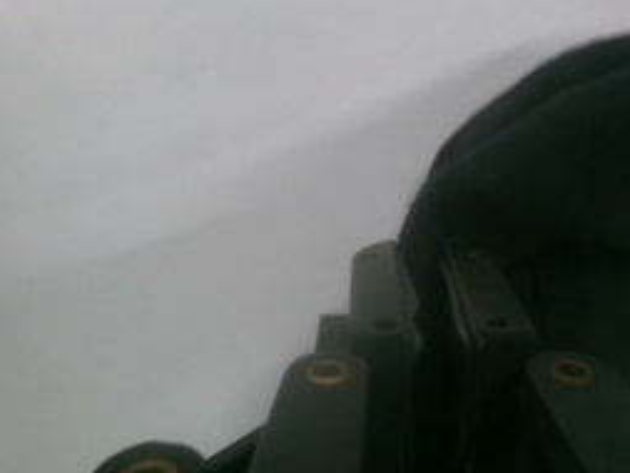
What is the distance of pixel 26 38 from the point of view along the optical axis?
0.154 metres

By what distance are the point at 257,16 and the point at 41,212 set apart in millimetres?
86

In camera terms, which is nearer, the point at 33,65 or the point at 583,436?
the point at 583,436

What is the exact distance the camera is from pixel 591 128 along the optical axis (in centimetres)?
10.6

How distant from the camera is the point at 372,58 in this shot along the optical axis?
0.172 metres

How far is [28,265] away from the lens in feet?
0.430

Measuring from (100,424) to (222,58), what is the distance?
104mm

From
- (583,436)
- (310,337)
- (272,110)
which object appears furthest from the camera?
(272,110)

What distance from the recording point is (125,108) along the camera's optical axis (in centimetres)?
15.1

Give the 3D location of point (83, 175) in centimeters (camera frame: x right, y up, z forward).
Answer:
(-5.7, 1.5, 14.2)

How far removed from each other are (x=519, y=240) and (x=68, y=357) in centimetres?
10.3

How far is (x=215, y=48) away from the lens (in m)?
0.163

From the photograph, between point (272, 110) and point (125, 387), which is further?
point (272, 110)

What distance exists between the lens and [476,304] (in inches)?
3.13

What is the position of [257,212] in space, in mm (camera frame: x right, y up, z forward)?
(-15, 6, 145)

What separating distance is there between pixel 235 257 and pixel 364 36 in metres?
0.086

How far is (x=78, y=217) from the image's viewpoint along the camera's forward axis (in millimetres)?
137

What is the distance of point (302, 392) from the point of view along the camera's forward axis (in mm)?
69

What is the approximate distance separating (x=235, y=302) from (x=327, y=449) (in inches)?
3.17

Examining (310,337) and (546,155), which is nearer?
(546,155)

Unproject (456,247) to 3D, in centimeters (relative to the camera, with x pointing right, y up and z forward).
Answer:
(2.8, -0.2, 10.5)

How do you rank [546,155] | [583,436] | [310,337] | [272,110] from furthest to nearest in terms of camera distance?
[272,110] > [310,337] > [546,155] > [583,436]

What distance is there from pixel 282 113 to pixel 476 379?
106 mm
